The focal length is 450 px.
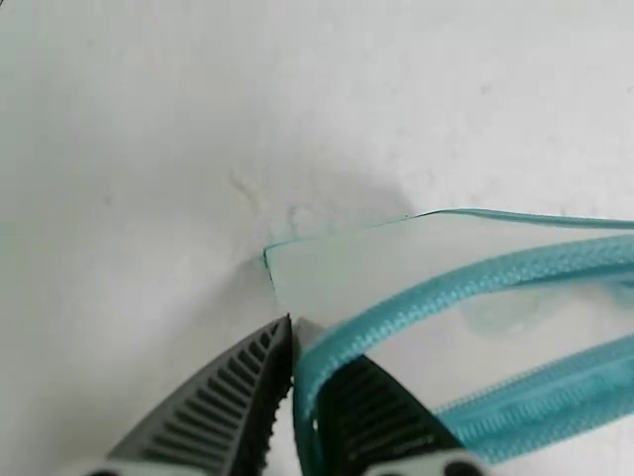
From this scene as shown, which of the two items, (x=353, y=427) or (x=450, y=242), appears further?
(x=450, y=242)

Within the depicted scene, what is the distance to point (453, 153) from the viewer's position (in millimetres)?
319

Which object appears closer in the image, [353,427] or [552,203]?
[353,427]

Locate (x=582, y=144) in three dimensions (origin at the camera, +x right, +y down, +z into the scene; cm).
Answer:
(19.1, -6.7, 32.3)

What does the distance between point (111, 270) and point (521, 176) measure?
0.29 metres

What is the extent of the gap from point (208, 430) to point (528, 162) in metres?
0.30

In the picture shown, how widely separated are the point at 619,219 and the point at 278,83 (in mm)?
258

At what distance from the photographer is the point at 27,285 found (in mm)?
292

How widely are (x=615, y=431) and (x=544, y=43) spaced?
10.94 inches

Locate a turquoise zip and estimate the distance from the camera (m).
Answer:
(466, 288), 0.121 m

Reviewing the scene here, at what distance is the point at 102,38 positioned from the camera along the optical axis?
1.081ft

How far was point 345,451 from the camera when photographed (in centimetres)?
8.7

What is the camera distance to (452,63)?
1.089 ft

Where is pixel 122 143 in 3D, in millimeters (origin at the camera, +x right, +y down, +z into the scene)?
(-135, -66, 313)

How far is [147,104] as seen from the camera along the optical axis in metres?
0.32

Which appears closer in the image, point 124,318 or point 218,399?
point 218,399

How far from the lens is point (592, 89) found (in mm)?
330

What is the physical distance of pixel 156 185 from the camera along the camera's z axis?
30.8cm
